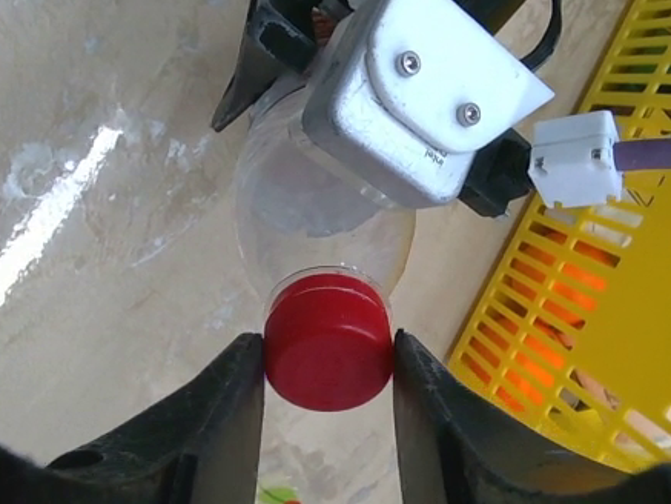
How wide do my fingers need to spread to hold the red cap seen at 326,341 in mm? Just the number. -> 29
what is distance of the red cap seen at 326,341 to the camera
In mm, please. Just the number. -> 138
